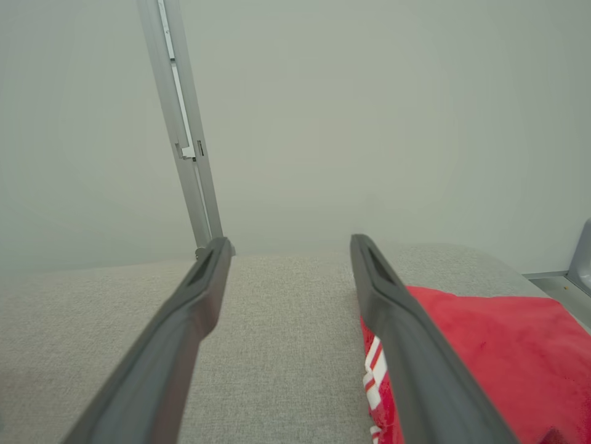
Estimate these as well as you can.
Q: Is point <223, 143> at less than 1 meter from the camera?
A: yep
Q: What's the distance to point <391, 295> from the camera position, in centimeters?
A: It's 8.5 centimeters away.
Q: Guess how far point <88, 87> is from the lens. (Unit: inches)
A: 24.1 inches.
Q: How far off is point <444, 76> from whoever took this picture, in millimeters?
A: 640 millimeters.
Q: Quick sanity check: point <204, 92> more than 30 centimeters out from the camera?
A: yep
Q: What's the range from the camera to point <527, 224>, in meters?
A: It's 0.782 meters away.
